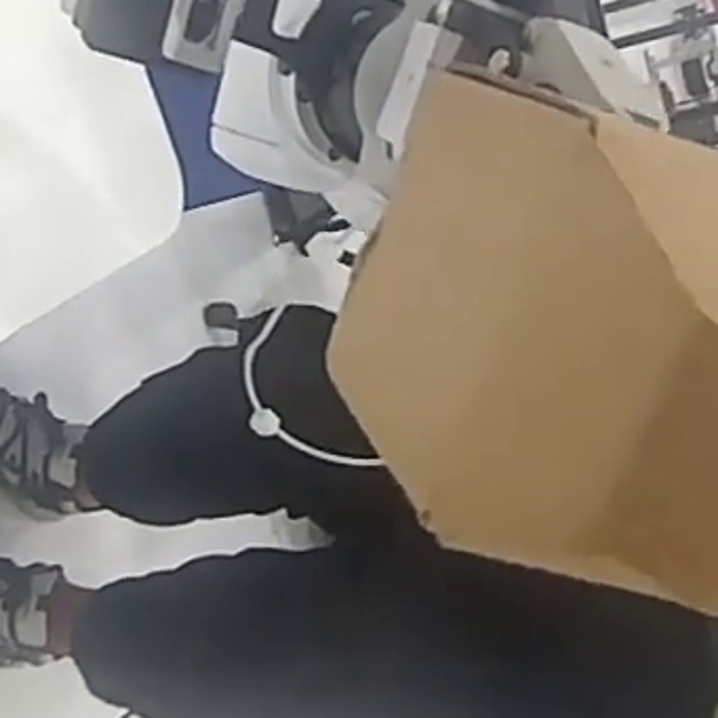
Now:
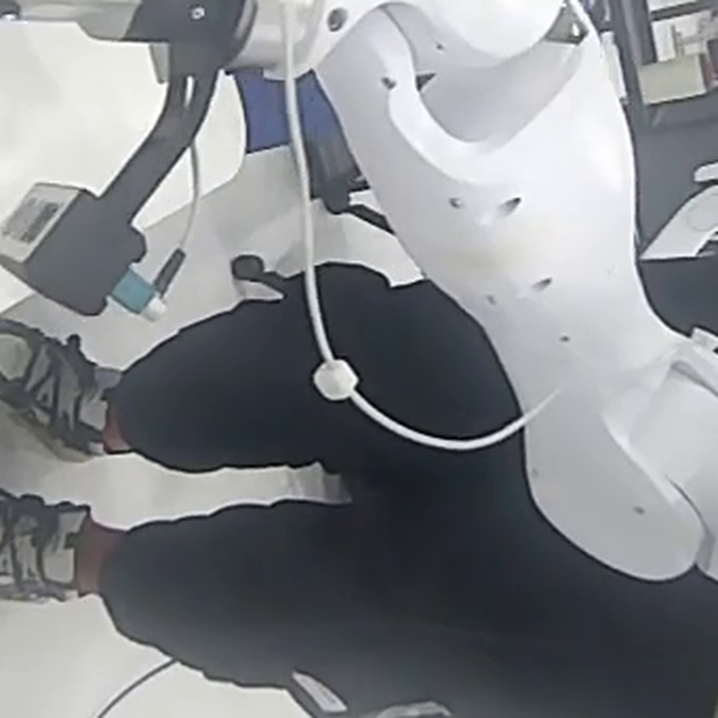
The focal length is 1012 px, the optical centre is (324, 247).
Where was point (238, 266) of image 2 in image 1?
[212, 313]
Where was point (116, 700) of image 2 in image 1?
out of view
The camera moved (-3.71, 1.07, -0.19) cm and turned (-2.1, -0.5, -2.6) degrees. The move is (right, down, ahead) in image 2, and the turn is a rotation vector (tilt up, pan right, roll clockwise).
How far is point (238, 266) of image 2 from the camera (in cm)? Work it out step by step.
Match in image 1: (212, 313)
Lens distortion: small
Corrected for the turn = (212, 313) rotated by (2.1, 0.5, 2.6) degrees = (219, 271)
Shift in x = 219 - 238 = -19 px
Pixels from centre = 219 - 324 = -105 px
Depth = (focal length · move right - pixels from centre · move ahead) / shift = (1012 · (-3.71) - (-105) · (-0.19)) / (-19) = (-3754.52 - 19.95) / (-19) = -3774.47 / (-19) = 198.7 cm
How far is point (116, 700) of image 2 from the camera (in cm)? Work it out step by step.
Match in image 1: out of view, so can't triangulate
Depth by eye ≈ 152.2 cm
